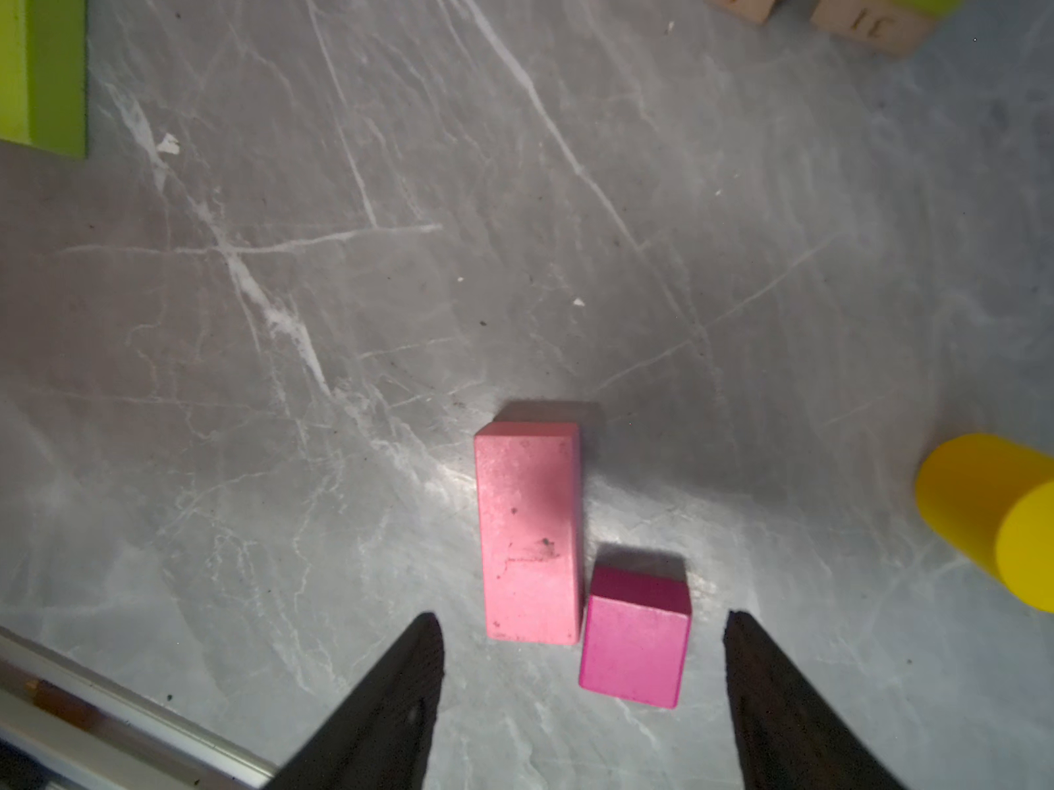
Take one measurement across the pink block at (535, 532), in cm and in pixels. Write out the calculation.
Real span ~ 2.9 cm
Edges: (481, 534), (579, 532)
Apparent span = sqrt((579 - 481)**2 + (534 - 532)**2) = 98 px
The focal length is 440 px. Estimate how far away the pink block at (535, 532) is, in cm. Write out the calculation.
Distance = focal length * real span / apparent span = 440 * 2.9 / 98 = 13.0 cm
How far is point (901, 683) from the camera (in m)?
0.136
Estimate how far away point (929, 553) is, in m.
0.128
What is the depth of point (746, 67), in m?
0.114
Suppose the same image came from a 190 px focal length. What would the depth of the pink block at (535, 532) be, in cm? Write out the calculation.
Distance = focal length * real span / apparent span = 190 * 2.9 / 98 = 5.6 cm
